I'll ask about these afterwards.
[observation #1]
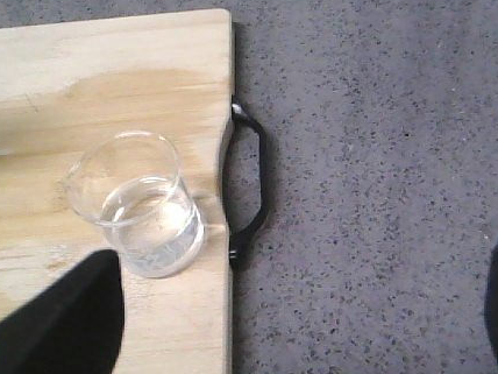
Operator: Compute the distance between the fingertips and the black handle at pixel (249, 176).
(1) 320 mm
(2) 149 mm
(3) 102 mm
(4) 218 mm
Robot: (4) 218 mm
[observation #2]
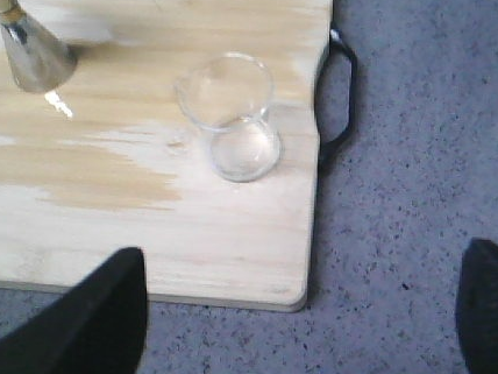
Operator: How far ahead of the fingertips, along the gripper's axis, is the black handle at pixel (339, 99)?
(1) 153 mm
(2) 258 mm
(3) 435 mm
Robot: (2) 258 mm
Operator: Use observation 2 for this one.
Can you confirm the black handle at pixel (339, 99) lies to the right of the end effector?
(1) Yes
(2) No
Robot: (1) Yes
